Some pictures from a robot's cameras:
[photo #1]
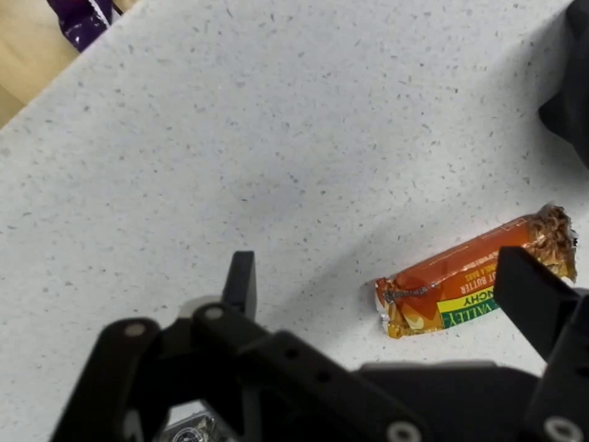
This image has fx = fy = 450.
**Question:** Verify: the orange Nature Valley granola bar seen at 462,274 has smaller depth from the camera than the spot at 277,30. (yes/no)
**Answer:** no

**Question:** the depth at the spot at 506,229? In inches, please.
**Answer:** 10.8 inches

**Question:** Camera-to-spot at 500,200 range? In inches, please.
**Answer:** 10.7 inches

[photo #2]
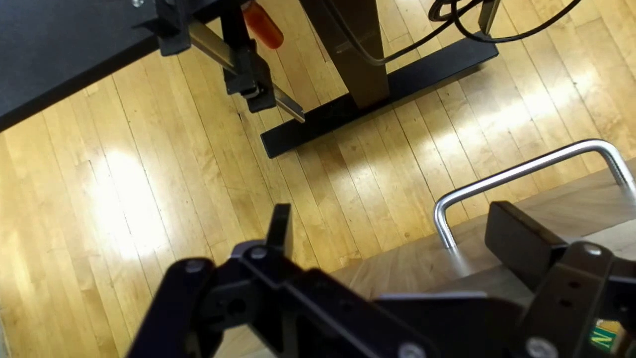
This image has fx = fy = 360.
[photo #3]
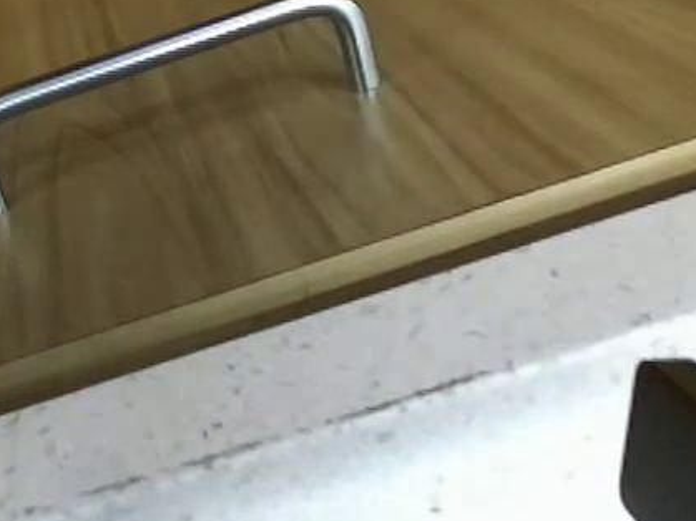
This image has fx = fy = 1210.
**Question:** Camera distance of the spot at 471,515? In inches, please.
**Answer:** 9.3 inches

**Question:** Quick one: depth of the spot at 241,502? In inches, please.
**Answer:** 8.7 inches

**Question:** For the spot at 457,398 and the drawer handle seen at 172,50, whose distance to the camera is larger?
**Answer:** the drawer handle seen at 172,50

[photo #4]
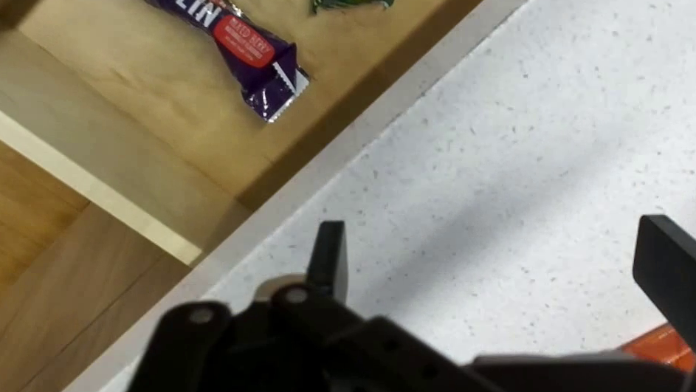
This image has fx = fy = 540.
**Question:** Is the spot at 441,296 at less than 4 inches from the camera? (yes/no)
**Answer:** no

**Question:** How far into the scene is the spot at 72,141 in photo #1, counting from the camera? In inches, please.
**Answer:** 8.2 inches

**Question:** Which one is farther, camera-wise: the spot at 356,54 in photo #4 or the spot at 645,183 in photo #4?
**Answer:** the spot at 356,54 in photo #4

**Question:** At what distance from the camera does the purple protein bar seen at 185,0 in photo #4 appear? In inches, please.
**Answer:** 12.2 inches

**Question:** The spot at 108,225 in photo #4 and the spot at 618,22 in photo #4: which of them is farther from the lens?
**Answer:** the spot at 108,225 in photo #4

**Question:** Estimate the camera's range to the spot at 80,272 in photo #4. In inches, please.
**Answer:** 26.7 inches

